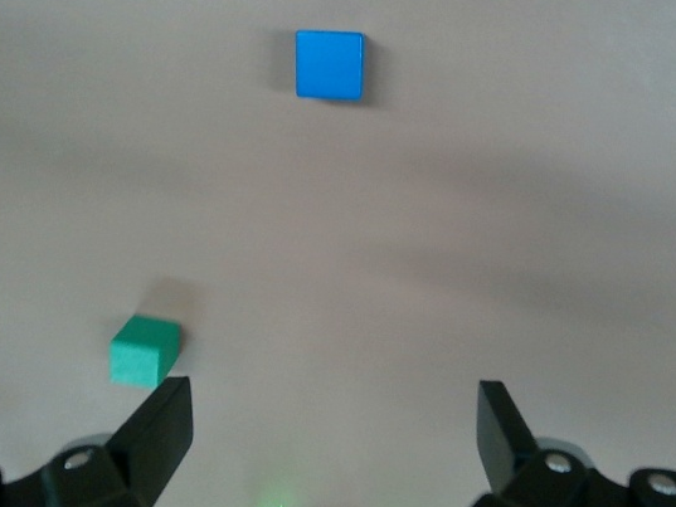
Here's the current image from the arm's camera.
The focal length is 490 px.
Q1. If I drag the green cube at <145, 350> straight toward the blue cube at <331, 63>, which way does it move in the image, right or left? Return JSON.
A1. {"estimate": "right"}

Q2. For the green cube at <145, 350> to switch to the other side of the gripper, must it move left or right in the camera's view? Return JSON.
A2. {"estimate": "right"}

